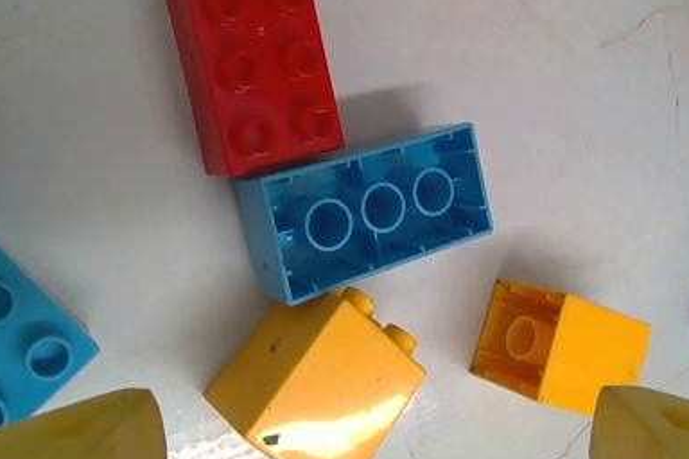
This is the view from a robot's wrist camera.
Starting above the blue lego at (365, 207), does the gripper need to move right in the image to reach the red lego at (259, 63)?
no
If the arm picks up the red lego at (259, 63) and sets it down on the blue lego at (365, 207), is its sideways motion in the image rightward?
yes
